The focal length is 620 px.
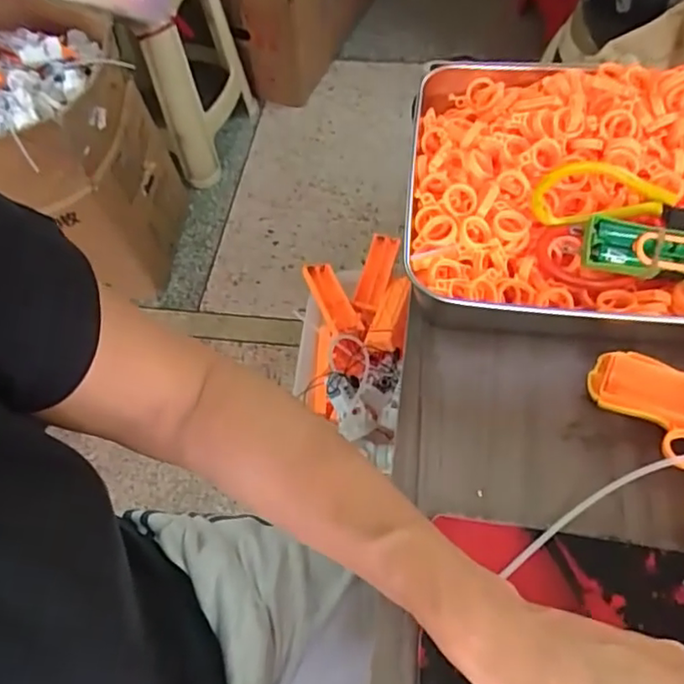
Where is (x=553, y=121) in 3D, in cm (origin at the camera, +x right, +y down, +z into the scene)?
(15.3, -15.8, 45.1)

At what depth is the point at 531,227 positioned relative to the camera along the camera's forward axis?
16.88 inches

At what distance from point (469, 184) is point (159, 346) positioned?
0.26 m

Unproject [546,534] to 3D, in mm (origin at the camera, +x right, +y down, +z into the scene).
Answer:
(119, 112, 352)

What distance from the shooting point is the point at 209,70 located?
1577mm

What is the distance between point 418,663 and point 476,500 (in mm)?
98

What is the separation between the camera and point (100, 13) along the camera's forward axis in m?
1.13

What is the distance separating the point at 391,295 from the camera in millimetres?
680

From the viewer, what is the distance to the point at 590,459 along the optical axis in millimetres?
379

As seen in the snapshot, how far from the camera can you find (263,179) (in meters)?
1.53

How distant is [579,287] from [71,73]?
98.9 centimetres

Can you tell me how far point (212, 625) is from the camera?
0.43m

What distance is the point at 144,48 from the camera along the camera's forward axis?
130.6 cm

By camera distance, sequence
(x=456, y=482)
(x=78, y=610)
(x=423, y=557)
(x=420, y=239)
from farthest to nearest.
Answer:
(x=420, y=239)
(x=456, y=482)
(x=423, y=557)
(x=78, y=610)

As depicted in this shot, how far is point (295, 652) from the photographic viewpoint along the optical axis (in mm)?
438

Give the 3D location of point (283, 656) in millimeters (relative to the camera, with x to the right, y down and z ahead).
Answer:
(-42, 227, 434)

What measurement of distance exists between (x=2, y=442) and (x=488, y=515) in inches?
10.32

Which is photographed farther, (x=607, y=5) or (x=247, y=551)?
(x=607, y=5)

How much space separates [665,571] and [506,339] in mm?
173

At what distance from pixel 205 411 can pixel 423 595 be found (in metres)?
0.15

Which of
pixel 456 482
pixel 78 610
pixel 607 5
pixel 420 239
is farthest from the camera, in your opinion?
pixel 607 5

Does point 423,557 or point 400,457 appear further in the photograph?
point 400,457
